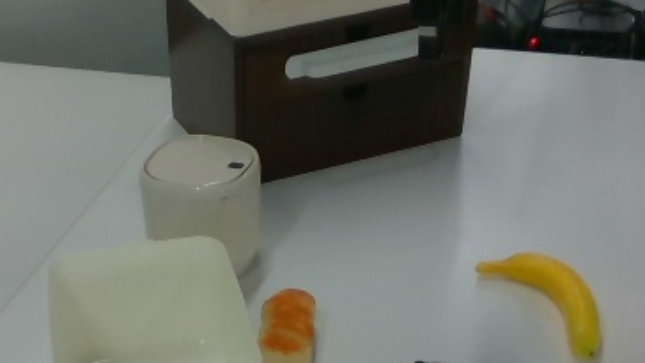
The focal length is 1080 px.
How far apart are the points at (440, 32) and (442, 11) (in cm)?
2.2
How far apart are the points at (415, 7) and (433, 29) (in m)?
0.03
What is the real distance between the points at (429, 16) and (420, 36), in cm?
3.3
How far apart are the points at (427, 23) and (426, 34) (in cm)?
1.3
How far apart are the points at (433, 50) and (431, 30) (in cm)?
1.9
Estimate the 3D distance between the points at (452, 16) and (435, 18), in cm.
12.5
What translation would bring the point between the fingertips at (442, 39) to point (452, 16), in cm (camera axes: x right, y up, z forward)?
1.7, 3.0, 2.7
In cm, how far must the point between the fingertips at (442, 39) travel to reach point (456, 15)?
4.4
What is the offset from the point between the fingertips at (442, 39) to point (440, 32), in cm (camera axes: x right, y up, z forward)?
-1.6, -0.8, -5.4
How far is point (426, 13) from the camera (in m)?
0.97
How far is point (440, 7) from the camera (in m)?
0.97
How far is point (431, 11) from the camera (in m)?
0.97
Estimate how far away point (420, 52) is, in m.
1.01
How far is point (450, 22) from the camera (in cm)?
108.2
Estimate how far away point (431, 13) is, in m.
0.97
